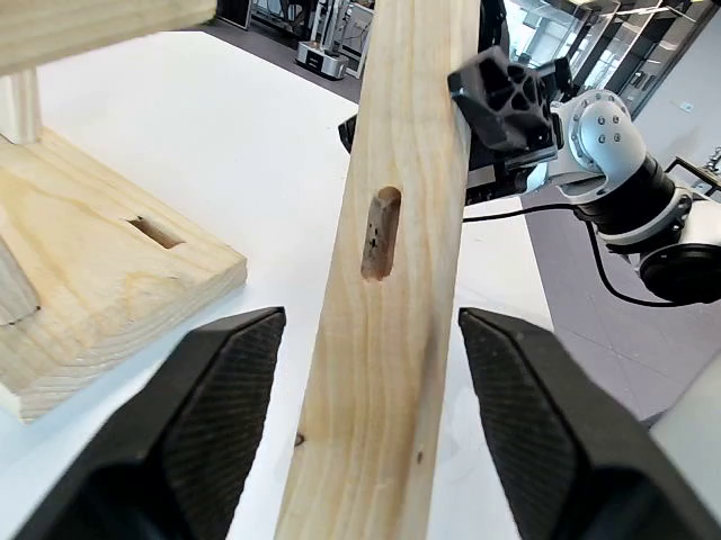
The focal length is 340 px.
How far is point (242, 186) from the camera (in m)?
0.331
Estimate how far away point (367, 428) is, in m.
0.098
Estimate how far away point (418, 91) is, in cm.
12.0
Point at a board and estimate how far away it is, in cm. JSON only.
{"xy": [364, 455], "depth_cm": 9.6}
